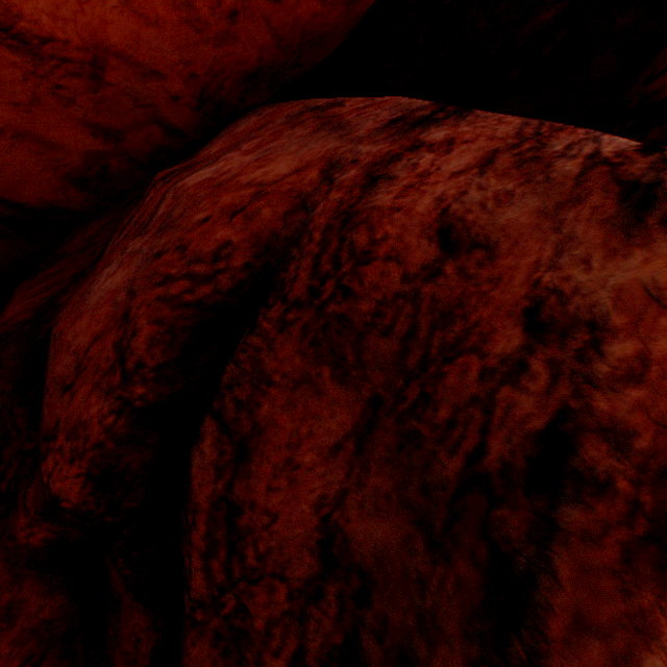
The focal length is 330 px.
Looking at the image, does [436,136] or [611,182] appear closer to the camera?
[611,182]

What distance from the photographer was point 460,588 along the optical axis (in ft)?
4.13

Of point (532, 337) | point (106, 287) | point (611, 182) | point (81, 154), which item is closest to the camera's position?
point (532, 337)

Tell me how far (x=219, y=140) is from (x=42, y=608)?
481 cm

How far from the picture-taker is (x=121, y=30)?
3.08m

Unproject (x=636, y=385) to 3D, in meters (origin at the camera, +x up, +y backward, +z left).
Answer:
(-0.19, -1.23, -1.12)

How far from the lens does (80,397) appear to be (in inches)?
84.0

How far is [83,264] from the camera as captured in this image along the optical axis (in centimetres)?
379

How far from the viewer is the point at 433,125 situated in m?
2.69

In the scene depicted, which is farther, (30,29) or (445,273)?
(30,29)

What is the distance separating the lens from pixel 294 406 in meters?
1.77

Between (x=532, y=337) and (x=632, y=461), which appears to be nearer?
(x=632, y=461)

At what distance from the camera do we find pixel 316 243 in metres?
1.94

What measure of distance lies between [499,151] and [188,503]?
295cm

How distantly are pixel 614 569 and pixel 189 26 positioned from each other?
16.3 feet

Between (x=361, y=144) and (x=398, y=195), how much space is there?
0.89 m

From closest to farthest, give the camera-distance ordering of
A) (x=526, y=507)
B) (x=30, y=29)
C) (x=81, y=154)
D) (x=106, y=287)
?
(x=526, y=507)
(x=106, y=287)
(x=30, y=29)
(x=81, y=154)

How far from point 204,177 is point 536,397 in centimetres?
281

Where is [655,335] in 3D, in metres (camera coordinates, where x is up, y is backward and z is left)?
(-0.01, -1.29, -1.24)

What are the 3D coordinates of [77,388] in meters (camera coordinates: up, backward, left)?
(-0.36, -2.17, 1.66)

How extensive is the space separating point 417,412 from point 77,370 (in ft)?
7.20

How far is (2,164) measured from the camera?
362cm

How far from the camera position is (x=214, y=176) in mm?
2732
